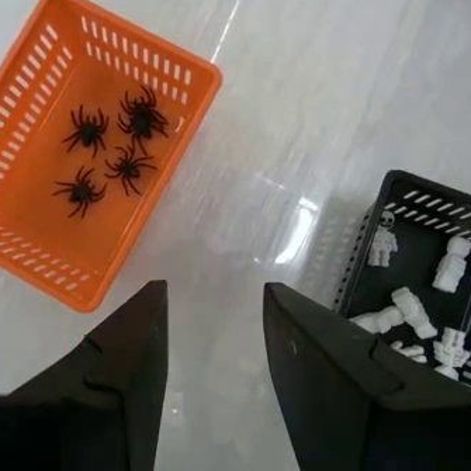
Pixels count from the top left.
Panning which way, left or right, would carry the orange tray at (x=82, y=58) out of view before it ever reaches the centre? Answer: Right
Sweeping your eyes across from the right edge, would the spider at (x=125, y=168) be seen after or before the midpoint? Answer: After
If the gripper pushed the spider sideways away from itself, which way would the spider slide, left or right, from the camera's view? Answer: Left
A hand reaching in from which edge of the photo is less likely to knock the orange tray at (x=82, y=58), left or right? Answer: Right
